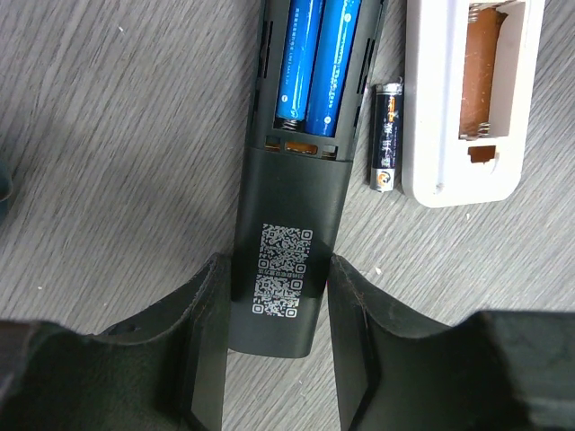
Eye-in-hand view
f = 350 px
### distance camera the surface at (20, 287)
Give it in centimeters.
14 cm

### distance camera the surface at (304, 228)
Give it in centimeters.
13 cm

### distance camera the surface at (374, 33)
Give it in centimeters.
12 cm

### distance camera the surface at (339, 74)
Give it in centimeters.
11 cm

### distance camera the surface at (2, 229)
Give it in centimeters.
13 cm

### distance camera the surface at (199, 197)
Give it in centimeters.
14 cm

